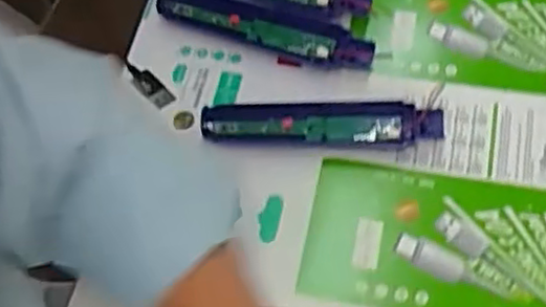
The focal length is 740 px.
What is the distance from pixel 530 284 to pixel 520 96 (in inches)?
5.53

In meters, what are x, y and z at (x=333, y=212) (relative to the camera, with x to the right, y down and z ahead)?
(0.043, 0.041, 0.515)

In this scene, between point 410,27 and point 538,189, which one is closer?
point 538,189

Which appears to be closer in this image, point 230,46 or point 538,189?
point 538,189

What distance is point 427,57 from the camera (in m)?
0.56

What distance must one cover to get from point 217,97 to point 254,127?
1.95 inches

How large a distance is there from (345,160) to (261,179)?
0.201 feet

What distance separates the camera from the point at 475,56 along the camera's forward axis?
0.56 m

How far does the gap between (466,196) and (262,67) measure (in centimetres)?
18.3

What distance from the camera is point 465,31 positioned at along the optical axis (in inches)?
22.20

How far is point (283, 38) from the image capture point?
564mm

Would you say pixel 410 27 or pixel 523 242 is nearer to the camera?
pixel 523 242

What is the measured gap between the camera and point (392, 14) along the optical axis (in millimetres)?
577

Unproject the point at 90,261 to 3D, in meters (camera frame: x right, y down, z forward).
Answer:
(-0.111, 0.066, 0.461)

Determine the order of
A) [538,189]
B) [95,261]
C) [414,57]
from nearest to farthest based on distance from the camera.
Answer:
[95,261] → [538,189] → [414,57]

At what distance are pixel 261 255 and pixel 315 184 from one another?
62 millimetres

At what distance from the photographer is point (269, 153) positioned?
52.8 centimetres

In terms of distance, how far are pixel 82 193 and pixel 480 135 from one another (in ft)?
0.95

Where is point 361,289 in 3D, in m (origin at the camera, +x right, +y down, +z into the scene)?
(0.059, 0.090, 0.492)

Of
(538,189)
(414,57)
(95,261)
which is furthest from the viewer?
(414,57)

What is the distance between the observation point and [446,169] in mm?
523

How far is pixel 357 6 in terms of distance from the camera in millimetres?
565

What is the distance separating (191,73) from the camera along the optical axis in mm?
574
